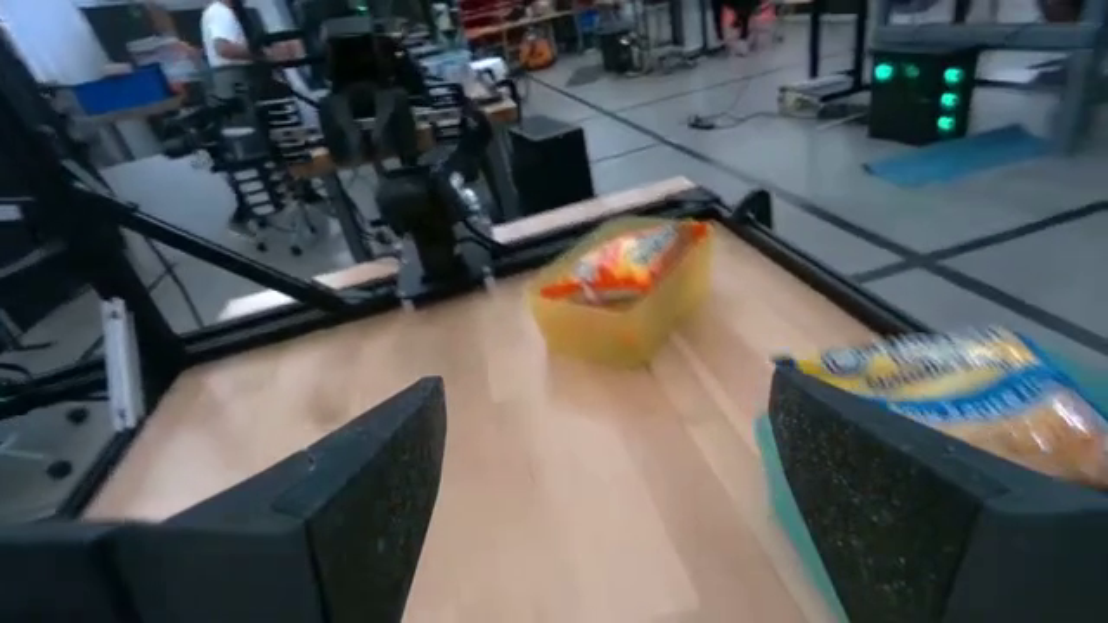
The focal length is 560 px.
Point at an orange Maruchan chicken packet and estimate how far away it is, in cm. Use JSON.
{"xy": [620, 269], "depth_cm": 54.3}
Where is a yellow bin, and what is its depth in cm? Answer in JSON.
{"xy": [610, 336], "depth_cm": 51.8}
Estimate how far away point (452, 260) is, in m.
0.741
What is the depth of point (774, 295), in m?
0.593
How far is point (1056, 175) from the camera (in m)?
2.326
